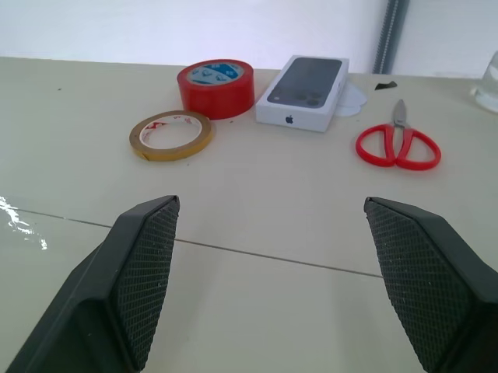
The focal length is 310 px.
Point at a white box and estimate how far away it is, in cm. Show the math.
Position in the image: (310, 85)
Edge pixels: (269, 85), (339, 96)
Size in pixels = sqrt((339 - 269)^2 + (96 - 85)^2) = 71 px
True size ≈ 9.8 cm
Distance from the camera = focal length * true size / size in pixels = 310 * 9.8 / 71 = 42.8 cm
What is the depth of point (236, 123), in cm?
42.1
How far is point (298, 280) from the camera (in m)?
0.241
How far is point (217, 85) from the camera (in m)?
0.412
